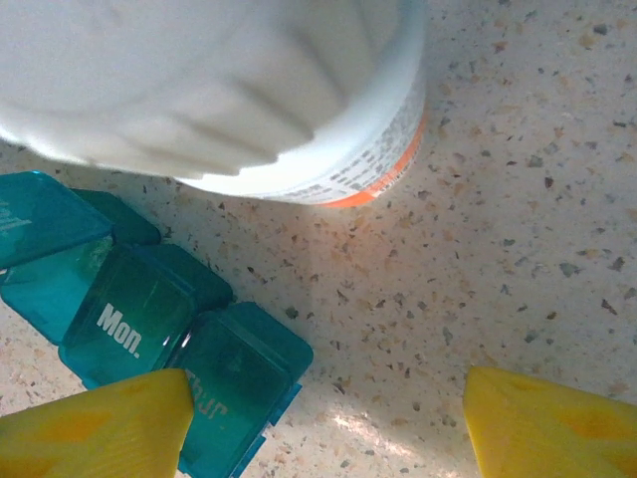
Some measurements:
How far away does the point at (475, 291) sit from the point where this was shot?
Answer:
It's roughly 10 centimeters from the lens.
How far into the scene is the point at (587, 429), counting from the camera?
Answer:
It's 7 centimeters away.
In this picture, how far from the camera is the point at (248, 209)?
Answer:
11 centimeters.
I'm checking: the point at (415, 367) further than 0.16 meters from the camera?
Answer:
No.
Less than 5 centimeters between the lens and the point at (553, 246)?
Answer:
No.
